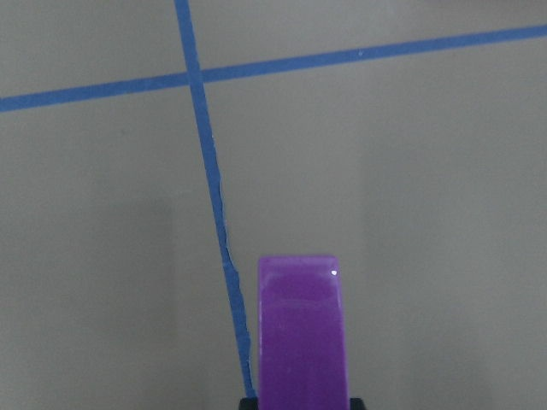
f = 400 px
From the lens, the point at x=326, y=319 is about 15 centimeters away.
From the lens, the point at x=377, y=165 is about 31 centimeters away.
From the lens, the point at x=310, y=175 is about 31 centimeters away.
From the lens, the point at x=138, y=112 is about 29 centimeters away.
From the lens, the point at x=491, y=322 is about 31 centimeters away.
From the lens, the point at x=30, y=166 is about 28 centimeters away.
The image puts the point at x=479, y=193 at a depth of 32 centimeters.
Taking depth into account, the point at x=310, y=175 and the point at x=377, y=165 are 5 centimeters apart.
